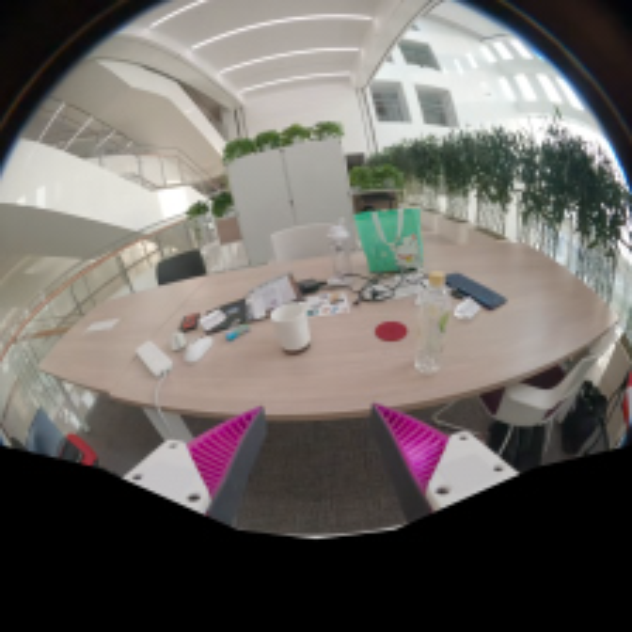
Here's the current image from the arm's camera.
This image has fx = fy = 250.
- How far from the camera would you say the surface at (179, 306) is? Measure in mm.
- 1092 mm
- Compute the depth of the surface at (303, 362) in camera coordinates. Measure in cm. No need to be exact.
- 61 cm
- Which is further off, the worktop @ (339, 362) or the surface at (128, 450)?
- The surface at (128, 450)
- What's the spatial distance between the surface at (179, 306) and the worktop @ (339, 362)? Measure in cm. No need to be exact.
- 91 cm
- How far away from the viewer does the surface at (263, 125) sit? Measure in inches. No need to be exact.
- 230 in
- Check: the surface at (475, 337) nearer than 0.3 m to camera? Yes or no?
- No
